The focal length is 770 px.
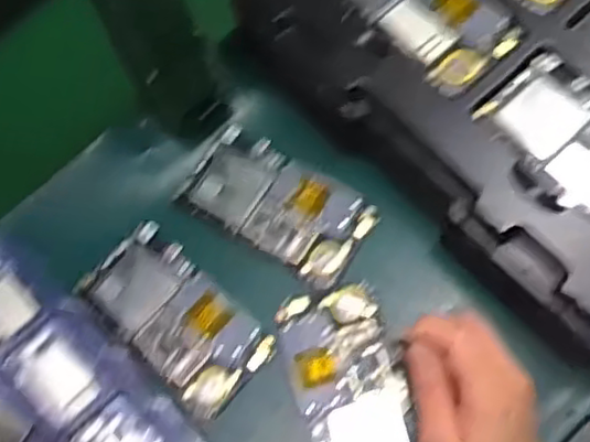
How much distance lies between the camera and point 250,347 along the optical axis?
492mm

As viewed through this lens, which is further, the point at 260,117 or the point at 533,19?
the point at 260,117

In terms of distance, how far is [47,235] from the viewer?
50.0cm

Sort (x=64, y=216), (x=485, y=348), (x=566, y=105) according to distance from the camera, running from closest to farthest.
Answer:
1. (x=485, y=348)
2. (x=566, y=105)
3. (x=64, y=216)

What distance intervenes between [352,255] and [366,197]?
4.0 centimetres

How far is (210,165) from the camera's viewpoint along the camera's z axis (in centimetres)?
53.3

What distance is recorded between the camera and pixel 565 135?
452 mm

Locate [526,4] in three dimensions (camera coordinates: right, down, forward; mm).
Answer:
(148, -138, 481)

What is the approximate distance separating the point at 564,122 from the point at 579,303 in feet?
0.365

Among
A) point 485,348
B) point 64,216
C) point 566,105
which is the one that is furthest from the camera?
point 64,216

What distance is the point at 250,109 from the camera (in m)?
0.533

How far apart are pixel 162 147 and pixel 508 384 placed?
0.281m

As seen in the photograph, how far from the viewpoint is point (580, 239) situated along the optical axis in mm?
429

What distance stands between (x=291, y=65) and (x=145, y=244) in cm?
15.4

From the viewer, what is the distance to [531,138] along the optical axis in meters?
0.452

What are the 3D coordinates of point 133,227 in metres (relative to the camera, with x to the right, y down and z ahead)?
(-0.109, 0.004, 0.525)

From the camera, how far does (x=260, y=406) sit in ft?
1.578

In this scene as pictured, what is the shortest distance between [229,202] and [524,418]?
236 mm

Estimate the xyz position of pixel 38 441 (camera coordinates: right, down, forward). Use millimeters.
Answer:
(-149, 128, 456)

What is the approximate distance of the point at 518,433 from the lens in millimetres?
404

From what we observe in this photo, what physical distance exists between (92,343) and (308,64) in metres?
0.220

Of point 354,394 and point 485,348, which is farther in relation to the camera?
point 354,394
